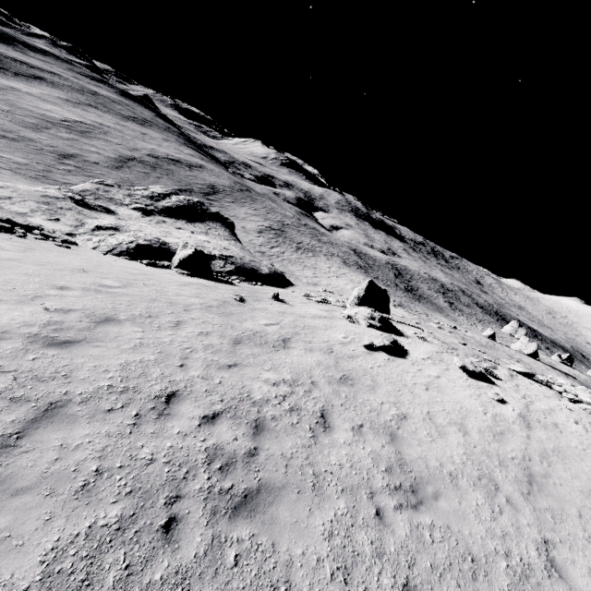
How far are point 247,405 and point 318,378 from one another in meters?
3.23

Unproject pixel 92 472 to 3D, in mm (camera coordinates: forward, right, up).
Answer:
(4793, -3288, -2868)

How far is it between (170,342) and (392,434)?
722 cm

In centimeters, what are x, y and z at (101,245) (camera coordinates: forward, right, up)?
(1980, -1302, 337)

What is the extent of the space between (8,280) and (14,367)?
206 inches

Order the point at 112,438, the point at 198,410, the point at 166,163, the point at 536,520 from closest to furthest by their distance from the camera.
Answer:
the point at 112,438
the point at 198,410
the point at 536,520
the point at 166,163

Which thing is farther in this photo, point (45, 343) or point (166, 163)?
point (166, 163)

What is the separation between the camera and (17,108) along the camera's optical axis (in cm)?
6062

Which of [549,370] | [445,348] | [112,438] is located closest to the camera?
[112,438]

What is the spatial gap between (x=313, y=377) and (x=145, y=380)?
5231 mm

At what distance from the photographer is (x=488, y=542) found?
6.45 m

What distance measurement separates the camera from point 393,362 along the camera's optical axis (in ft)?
43.4

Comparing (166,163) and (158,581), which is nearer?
(158,581)

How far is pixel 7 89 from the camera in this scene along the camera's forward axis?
72438mm

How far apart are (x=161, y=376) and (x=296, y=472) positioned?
4.00 meters

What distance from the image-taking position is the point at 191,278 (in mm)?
18516

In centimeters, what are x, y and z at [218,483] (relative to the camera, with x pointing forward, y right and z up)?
(543, -142, -345)

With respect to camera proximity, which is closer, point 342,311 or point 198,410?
point 198,410

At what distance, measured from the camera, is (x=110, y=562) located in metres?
3.89

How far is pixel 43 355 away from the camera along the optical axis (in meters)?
6.70

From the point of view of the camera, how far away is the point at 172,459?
5500 mm

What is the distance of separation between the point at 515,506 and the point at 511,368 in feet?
37.2

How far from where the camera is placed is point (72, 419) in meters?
5.49
